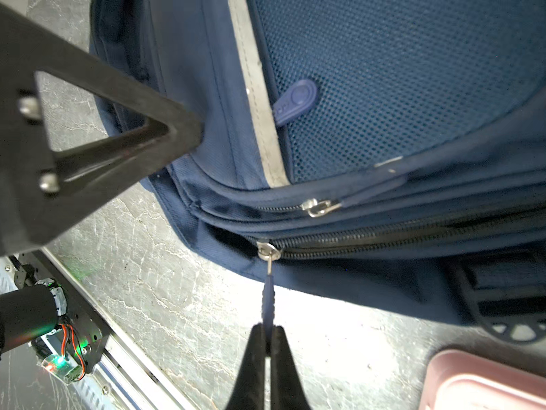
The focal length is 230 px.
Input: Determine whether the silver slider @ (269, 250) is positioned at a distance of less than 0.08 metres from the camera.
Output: no
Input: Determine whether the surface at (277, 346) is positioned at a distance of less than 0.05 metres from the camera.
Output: no
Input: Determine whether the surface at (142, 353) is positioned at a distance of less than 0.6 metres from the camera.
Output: yes
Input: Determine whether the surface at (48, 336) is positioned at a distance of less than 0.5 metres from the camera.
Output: yes
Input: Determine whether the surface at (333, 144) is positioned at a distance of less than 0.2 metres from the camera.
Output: yes
